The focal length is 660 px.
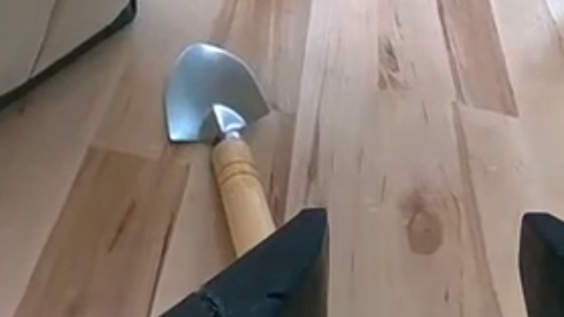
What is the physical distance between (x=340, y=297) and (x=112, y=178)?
0.355ft

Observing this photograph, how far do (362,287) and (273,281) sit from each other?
0.199m

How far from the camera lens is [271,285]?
78 mm

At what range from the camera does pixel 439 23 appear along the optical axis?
17.06 inches

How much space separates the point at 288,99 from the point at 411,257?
108mm

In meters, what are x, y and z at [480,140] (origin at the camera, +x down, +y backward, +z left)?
(-0.010, -0.355, -0.111)

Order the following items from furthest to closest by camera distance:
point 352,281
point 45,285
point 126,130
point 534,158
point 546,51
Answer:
point 546,51
point 534,158
point 126,130
point 352,281
point 45,285

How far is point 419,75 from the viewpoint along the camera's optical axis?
0.386m

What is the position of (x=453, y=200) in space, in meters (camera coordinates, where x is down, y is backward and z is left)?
(0.021, -0.317, -0.085)

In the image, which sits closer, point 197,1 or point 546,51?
point 197,1

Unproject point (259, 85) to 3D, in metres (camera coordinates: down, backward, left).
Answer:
(-0.038, -0.348, 0.011)

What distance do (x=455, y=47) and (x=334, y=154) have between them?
0.478 ft

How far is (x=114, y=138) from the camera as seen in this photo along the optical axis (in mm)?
304

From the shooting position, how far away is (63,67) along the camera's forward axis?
0.328 metres

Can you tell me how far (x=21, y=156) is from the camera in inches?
11.28

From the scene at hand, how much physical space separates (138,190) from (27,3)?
0.085m

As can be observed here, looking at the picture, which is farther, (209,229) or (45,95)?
(45,95)

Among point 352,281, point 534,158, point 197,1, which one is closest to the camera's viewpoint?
point 352,281

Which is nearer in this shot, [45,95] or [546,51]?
[45,95]

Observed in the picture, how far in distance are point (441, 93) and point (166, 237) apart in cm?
18.8

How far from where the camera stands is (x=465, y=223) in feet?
1.014

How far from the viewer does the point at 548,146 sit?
1.196ft

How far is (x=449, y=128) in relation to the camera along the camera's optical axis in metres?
0.356
